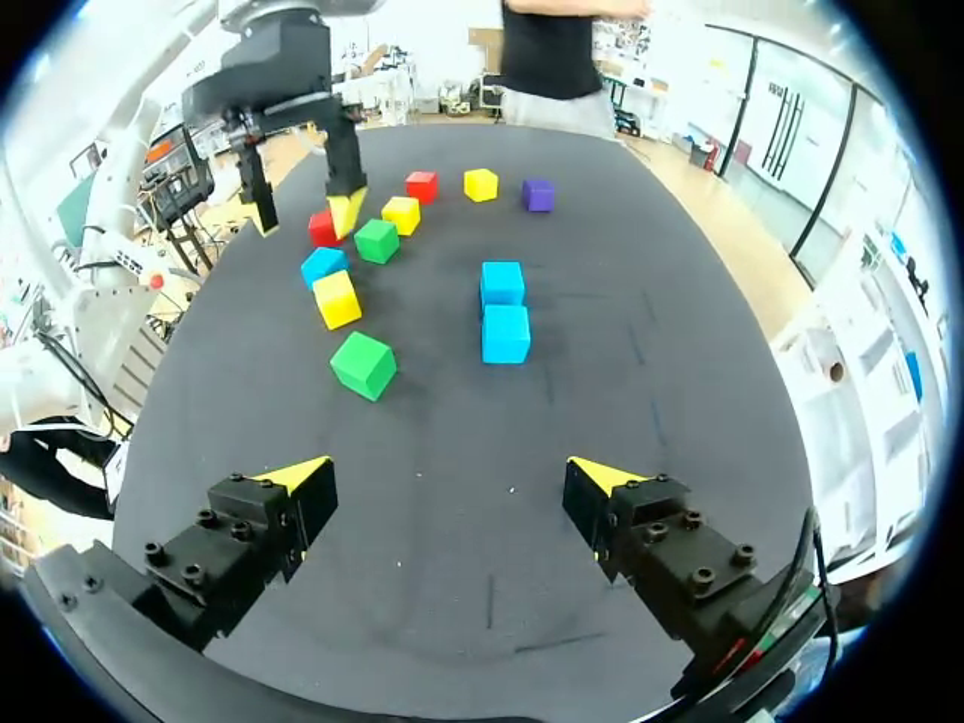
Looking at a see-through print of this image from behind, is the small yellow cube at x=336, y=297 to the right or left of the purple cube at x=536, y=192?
right
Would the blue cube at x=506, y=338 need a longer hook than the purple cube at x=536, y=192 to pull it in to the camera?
no
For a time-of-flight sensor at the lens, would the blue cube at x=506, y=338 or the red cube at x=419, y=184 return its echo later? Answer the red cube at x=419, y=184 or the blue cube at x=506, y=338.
the red cube
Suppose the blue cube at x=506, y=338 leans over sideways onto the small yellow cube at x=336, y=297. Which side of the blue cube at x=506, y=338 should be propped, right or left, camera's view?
left
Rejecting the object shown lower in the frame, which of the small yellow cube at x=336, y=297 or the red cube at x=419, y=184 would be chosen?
the red cube
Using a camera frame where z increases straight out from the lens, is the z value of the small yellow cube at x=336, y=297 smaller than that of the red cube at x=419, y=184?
yes
